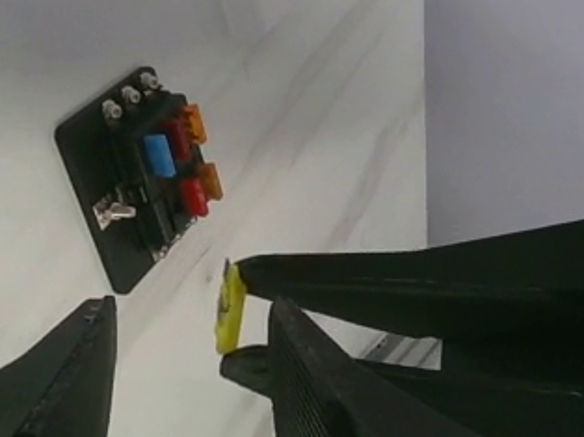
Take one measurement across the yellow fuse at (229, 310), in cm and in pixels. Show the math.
Physical size ≈ 2.1 cm
Edge pixels: (223, 354), (237, 266)
Apparent size = √((237 − 223)² + (354 − 266)²) = 89 px
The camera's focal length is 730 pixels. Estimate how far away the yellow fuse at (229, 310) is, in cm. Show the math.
Distance = focal length × physical size ÷ apparent size = 730 × 2.1 ÷ 89 = 17.2 cm
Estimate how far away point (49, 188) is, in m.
0.296
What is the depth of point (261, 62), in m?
0.436
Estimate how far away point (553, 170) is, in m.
0.704
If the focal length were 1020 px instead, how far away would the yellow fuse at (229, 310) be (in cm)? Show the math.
Distance = focal length × physical size ÷ apparent size = 1020 × 2.1 ÷ 89 = 24.1 cm
